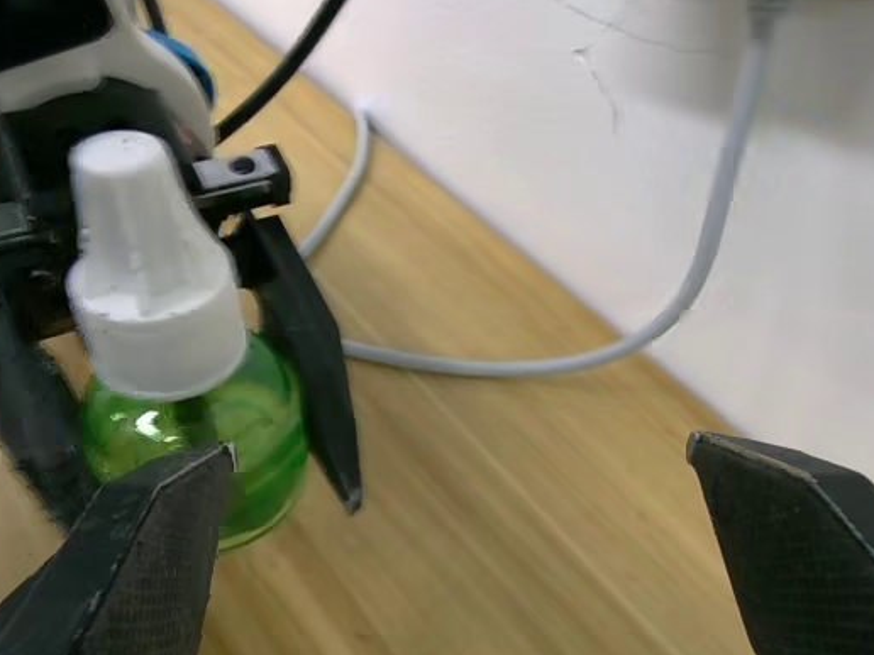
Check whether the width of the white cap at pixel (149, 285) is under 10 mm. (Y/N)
N
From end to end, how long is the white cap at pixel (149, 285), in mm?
about 44 mm
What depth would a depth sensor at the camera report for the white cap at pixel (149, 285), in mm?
about 107 mm
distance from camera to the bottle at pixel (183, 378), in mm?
about 115 mm
